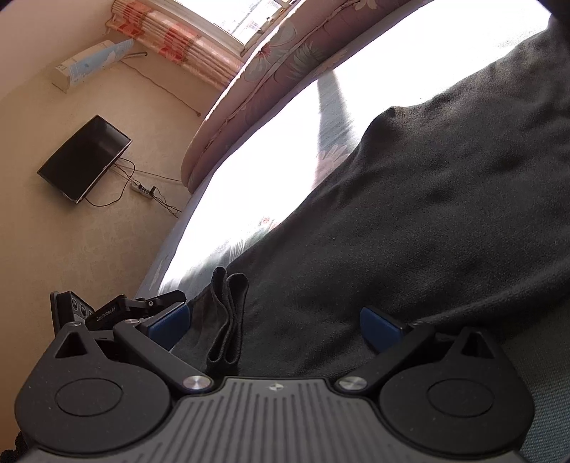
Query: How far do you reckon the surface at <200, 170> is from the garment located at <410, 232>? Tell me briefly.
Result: About 1.42 m, straight-line.
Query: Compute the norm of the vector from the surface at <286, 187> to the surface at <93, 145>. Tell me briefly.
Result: It comes to 1.91 m.
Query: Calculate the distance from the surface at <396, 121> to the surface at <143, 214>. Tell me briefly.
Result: Best guess: 1.92 m.
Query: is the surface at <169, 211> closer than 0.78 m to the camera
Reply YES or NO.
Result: NO.
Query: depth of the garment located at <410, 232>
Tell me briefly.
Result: Roughly 0.14 m from the viewpoint.
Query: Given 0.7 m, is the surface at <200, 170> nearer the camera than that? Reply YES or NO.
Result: NO.
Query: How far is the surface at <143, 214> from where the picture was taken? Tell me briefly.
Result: It's about 1.77 m away.
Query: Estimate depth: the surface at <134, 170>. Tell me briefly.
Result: Roughly 1.81 m from the viewpoint.
